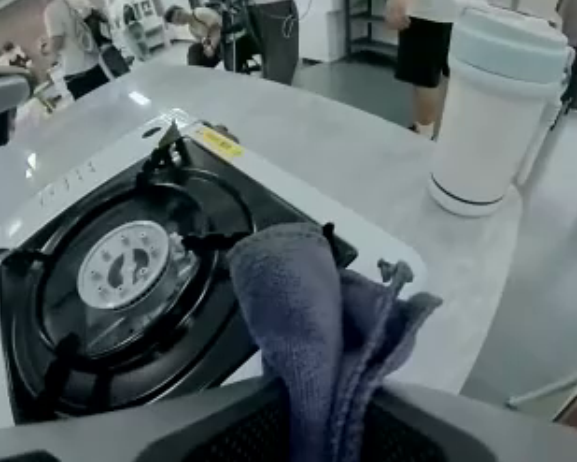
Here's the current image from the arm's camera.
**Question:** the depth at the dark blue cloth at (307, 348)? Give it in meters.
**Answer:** Estimated at 0.077 m.

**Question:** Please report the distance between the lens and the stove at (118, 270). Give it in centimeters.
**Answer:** It's roughly 17.0 cm from the lens.

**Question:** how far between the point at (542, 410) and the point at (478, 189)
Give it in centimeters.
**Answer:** My estimate is 95.2 cm.

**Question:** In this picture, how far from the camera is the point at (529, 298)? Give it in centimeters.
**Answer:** It's 84.6 cm away.

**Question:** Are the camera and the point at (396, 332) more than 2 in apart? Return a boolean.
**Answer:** True

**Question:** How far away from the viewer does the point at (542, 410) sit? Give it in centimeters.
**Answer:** 59.2 cm from the camera.

